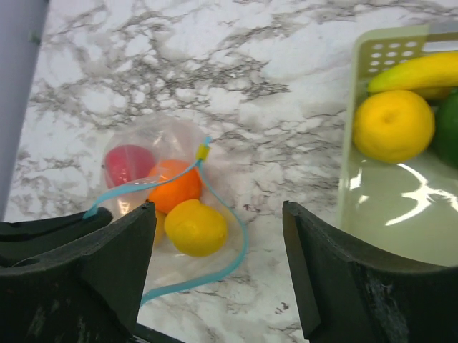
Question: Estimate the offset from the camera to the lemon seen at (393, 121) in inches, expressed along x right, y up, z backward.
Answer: (6.2, 2.0, -10.5)

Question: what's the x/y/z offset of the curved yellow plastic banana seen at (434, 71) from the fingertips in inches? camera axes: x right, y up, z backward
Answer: (7.9, 4.6, -4.6)

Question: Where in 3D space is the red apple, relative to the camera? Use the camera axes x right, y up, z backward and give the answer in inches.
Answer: (-5.4, 0.6, -15.0)

